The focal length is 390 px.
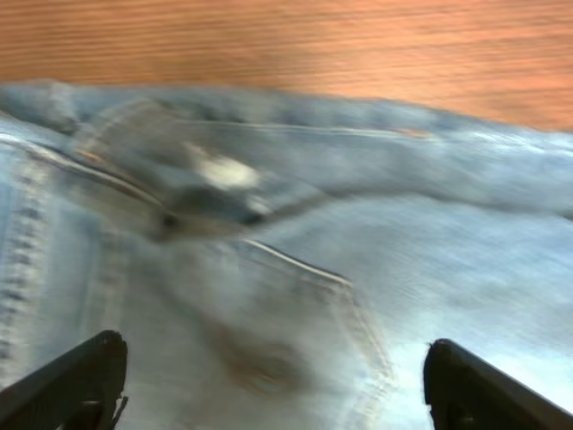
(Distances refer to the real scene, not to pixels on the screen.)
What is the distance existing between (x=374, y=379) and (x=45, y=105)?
0.215 meters

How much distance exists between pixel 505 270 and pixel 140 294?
7.29 inches

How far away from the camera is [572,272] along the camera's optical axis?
0.195m

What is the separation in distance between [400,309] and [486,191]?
7.2 centimetres

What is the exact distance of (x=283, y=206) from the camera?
191 millimetres

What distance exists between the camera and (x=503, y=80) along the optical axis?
7.26 inches

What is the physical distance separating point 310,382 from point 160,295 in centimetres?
9.0

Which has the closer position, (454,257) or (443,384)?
(443,384)

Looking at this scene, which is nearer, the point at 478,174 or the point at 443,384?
the point at 443,384

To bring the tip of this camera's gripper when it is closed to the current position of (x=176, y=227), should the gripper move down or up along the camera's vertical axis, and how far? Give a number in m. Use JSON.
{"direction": "up", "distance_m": 0.028}

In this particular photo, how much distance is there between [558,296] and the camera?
19.7cm

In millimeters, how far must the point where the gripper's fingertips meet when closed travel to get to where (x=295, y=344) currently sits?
110

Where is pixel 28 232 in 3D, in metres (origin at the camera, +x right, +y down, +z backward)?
(-0.131, 0.009, -0.193)

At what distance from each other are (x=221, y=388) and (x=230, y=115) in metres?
0.141

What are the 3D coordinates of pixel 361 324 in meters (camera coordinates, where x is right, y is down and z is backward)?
(0.038, 0.056, -0.199)

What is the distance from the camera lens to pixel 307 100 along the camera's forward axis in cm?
18.5

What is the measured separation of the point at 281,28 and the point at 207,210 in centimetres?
9.4

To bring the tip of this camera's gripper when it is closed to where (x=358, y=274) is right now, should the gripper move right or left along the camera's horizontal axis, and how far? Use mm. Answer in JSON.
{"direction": "right", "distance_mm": 39}

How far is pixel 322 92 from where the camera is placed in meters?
0.185

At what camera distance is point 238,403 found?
204 millimetres

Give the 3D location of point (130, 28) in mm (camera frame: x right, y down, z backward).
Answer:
(-74, -88, -181)

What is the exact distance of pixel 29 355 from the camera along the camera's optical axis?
201mm

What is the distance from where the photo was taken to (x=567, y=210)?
192 millimetres

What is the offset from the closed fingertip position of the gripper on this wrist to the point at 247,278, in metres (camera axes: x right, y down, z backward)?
(-0.017, -0.002, -0.101)

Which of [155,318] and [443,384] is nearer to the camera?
[443,384]
